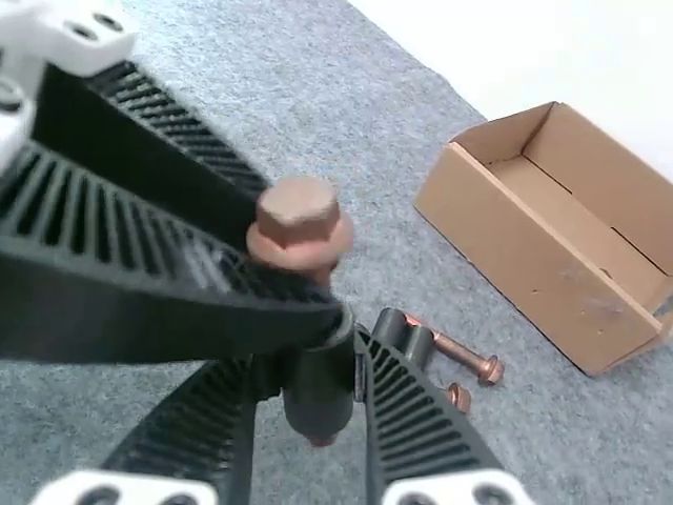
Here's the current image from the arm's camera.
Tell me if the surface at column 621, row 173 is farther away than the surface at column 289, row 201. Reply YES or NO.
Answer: YES
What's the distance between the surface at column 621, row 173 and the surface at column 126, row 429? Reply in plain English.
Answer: A straight line from the surface at column 621, row 173 to the surface at column 126, row 429 would be 44.6 cm long.
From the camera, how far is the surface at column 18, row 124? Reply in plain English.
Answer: The surface at column 18, row 124 is at a depth of 7.2 cm.
